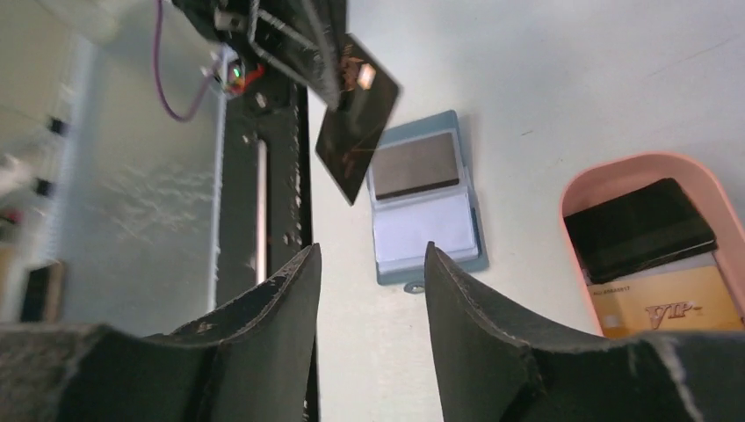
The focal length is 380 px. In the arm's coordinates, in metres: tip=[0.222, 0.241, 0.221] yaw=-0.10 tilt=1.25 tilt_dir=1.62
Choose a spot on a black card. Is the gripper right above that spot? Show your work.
Black card: at (352, 127)
Going straight down, the gripper lands at: (469, 302)
Gap right in the picture ≈ -0.029 m
Gap up in the picture ≈ 0.085 m
Picture right, in the arm's axes = (cos(yaw), sin(yaw)) = (cos(-0.10), sin(-0.10)) = (0.995, -0.100)
Picture up, in the arm's axes = (-sin(yaw), cos(yaw)) = (0.100, 0.995)
Move = gap right · picture right + gap up · picture up = -0.029 · (0.995, -0.100) + 0.085 · (0.100, 0.995) = (-0.020, 0.087) m
Goal = tip + move = (0.222, 0.241) + (-0.020, 0.087) = (0.202, 0.328) m
Distance to move = √((-0.020)² + 0.087²) = 0.089 m
Lined up (within 0.02 m)? 0.089 ≥ 0.02, so no
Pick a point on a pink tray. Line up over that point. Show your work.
Pink tray: at (625, 175)
Going straight down, the gripper lands at: (469, 302)
Gap right in the picture ≈ 0.132 m
Gap up in the picture ≈ 0.090 m
Picture right, in the arm's axes = (cos(yaw), sin(yaw)) = (cos(-0.10), sin(-0.10)) = (0.995, -0.100)
Picture up, in the arm's axes = (-sin(yaw), cos(yaw)) = (0.100, 0.995)
Move = gap right · picture right + gap up · picture up = 0.132 · (0.995, -0.100) + 0.090 · (0.100, 0.995) = (0.140, 0.076) m
Goal = tip + move = (0.222, 0.241) + (0.140, 0.076) = (0.362, 0.317) m
Distance to move = √(0.140² + 0.076²) = 0.159 m
Lined up before the move (within 0.02 m)? 0.159 ≥ 0.02, so no
